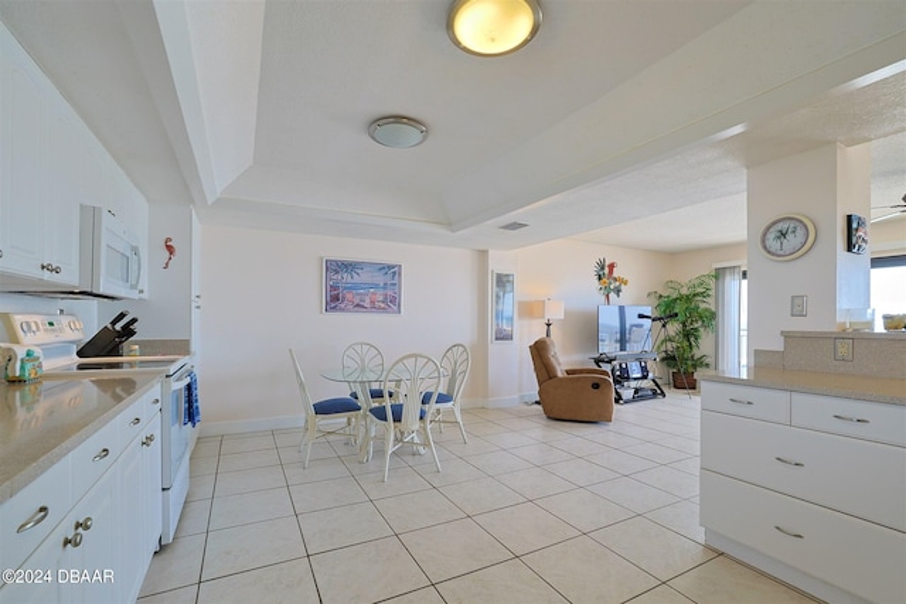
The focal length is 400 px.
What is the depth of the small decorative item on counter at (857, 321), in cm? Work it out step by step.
Edges: (837, 319), (874, 319)
Actual span ≈ 21.7 cm
Apparent span = 874 - 837 = 37 px
Depth = focal length × actual span / apparent span = 400 × 21.7 / 37 = 234.6 cm
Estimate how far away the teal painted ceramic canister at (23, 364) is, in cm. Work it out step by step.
Edges: (3, 364), (42, 364)
Actual span ≈ 16.8 cm
Apparent span = 42 - 3 = 39 px
Depth = focal length × actual span / apparent span = 400 × 16.8 / 39 = 172.3 cm
